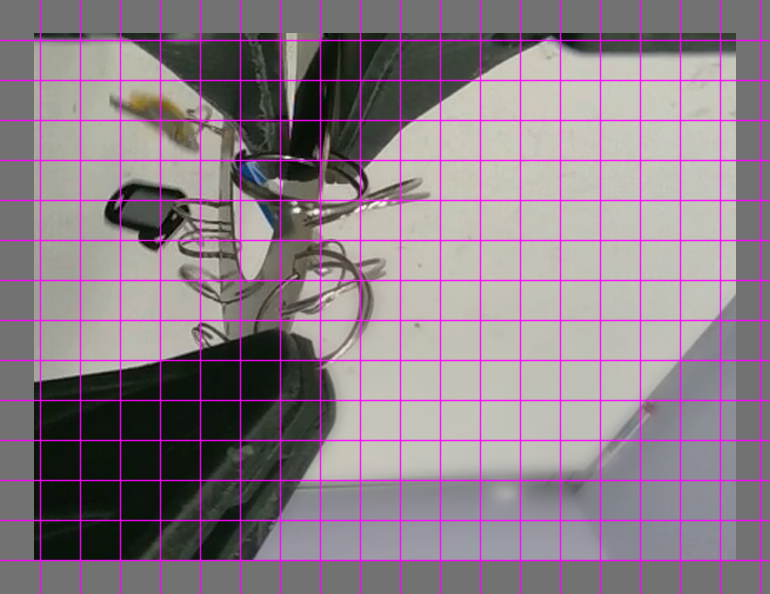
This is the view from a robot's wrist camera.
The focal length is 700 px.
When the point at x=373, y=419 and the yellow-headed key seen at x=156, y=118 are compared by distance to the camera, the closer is the yellow-headed key seen at x=156, y=118.
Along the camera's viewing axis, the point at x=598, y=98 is 0.517 m out.
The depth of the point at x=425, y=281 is 0.597 m.
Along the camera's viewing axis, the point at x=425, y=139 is 0.494 m out.
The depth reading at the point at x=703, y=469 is 0.828 m.
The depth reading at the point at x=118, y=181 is 0.438 m.
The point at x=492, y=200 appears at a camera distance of 0.557 m.
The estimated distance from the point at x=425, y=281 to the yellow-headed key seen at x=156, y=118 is 0.270 m.
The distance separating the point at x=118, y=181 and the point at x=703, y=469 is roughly 0.700 m.
